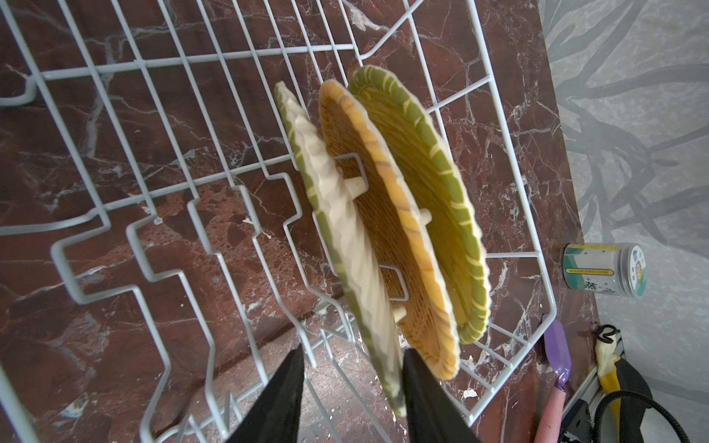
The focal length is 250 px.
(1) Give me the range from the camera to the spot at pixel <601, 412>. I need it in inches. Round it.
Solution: 18 inches
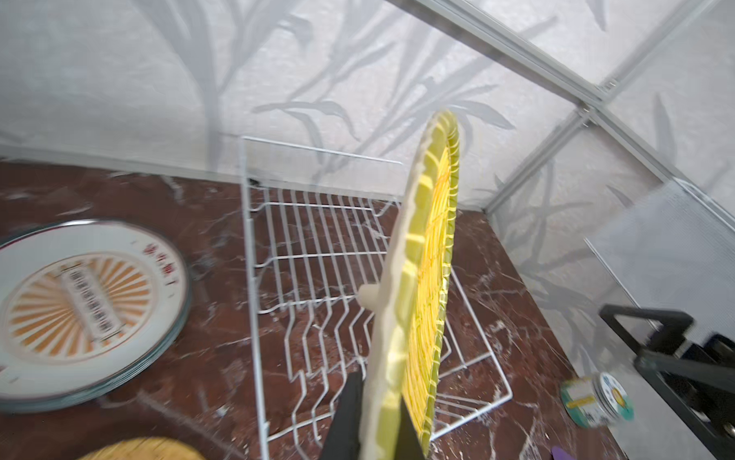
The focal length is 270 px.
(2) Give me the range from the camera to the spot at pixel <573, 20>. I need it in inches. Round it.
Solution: 20 inches
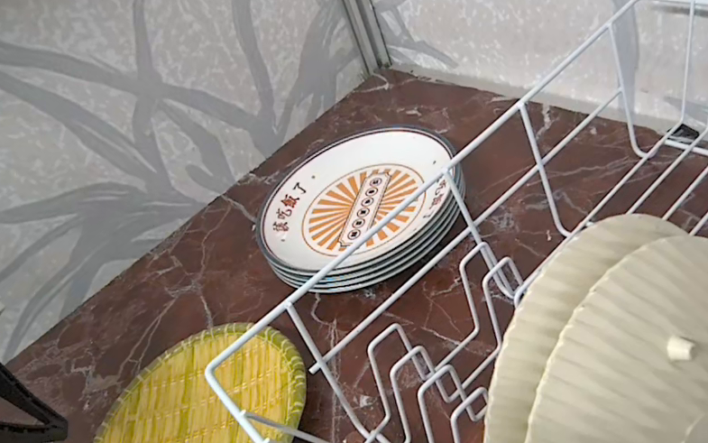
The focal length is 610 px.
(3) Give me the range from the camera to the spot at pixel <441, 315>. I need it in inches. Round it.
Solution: 19 inches
